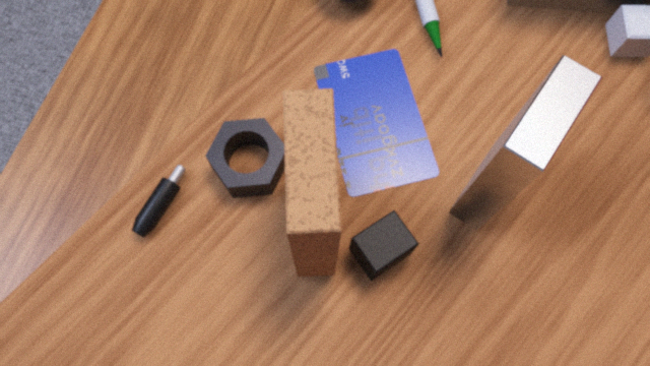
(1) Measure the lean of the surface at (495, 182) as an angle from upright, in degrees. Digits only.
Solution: 0
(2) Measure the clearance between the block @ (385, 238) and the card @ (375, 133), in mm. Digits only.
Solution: 19
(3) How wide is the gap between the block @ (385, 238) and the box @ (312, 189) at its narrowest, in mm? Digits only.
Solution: 8
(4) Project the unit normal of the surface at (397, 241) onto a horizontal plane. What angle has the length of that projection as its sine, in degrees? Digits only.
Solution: 0
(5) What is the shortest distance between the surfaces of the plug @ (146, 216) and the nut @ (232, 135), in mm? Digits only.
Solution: 14
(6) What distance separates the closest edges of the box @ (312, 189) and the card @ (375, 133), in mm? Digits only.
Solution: 7
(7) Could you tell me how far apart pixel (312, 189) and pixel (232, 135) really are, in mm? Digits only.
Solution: 111
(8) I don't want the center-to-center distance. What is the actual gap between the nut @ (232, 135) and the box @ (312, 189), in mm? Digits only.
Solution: 6
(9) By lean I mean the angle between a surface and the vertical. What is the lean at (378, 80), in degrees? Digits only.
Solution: 90
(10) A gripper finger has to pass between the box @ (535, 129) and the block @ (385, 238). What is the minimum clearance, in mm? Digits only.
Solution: 32
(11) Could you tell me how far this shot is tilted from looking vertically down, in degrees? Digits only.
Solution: 18
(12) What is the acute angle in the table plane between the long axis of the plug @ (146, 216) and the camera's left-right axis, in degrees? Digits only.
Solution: 62
